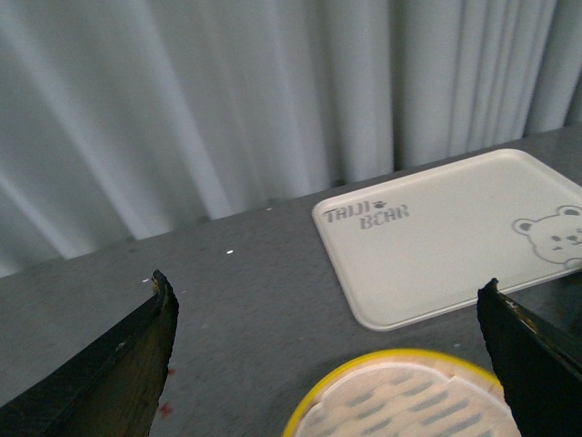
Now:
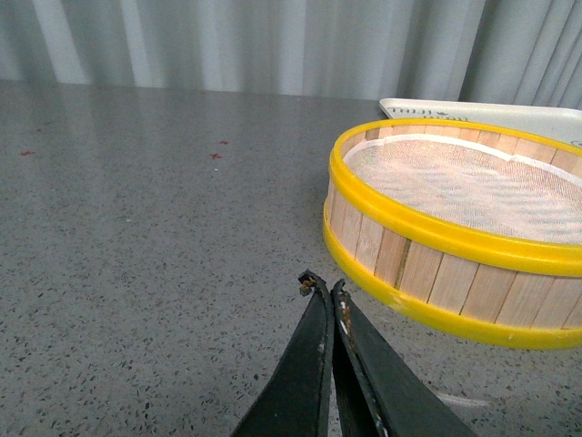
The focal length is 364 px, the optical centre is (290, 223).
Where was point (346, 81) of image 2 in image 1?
[273, 186]
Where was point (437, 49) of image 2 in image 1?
[356, 136]
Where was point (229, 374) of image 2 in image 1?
out of view
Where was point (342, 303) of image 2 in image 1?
on the gripper
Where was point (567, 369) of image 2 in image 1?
out of view
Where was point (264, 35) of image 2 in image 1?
[174, 174]
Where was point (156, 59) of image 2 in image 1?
[73, 229]
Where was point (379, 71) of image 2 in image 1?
[304, 172]
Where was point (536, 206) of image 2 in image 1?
out of view
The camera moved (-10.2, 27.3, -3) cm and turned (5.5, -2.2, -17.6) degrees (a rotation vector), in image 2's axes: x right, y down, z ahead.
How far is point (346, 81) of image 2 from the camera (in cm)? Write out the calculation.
Match in image 1: (273, 186)
Lens distortion: small
Corrected for the turn = (273, 186) rotated by (-5.5, 2.2, 17.6) degrees = (293, 219)
Disparity in y = 219 - 81 = 138 px
Pixels from centre = 219 - 223 = -4 px
Depth = (focal length * move down - pixels from centre * move ahead) / disparity = (364 * 27.3 - (-4) * (-3)) / 138 = (9937.2 - 12) / 138 = 9925.2 / 138 = 71.9 cm
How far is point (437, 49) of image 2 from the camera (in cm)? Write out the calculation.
Match in image 1: (356, 136)
Lens distortion: small
Corrected for the turn = (356, 136) rotated by (-5.5, 2.2, 17.6) degrees = (387, 197)
Disparity in y = 197 - 49 = 148 px
Pixels from centre = 197 - 223 = -26 px
Depth = (focal length * move down - pixels from centre * move ahead) / disparity = (364 * 27.3 - (-26) * (-3)) / 148 = (9937.2 - 78) / 148 = 9859.2 / 148 = 66.6 cm
